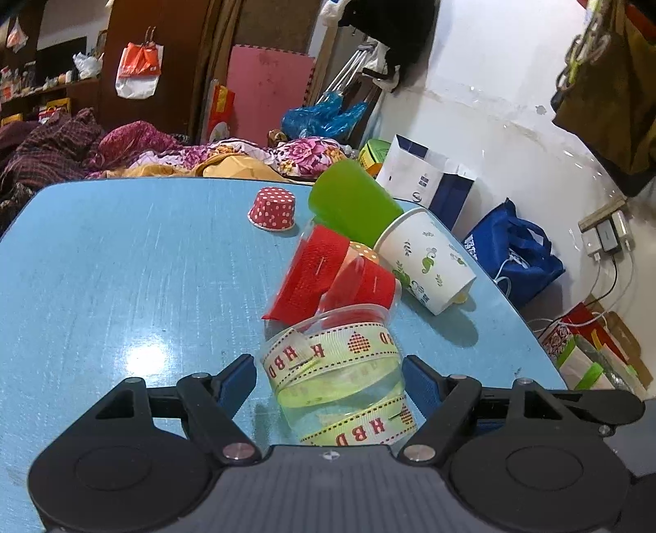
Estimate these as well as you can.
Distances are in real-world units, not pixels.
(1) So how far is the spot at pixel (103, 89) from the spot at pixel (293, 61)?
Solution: 155.5 cm
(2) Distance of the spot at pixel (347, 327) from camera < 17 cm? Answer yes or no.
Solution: yes
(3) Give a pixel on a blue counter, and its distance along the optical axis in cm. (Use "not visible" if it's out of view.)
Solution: (123, 287), 19.2 cm
